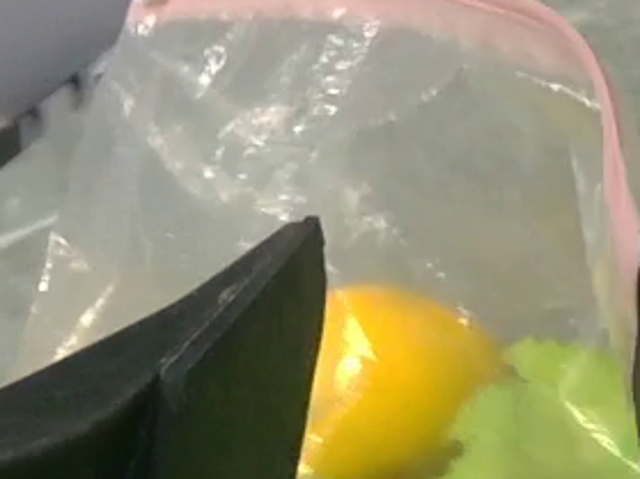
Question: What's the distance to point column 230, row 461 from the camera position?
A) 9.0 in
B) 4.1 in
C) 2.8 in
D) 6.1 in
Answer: B

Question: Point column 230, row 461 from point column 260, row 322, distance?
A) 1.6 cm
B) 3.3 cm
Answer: A

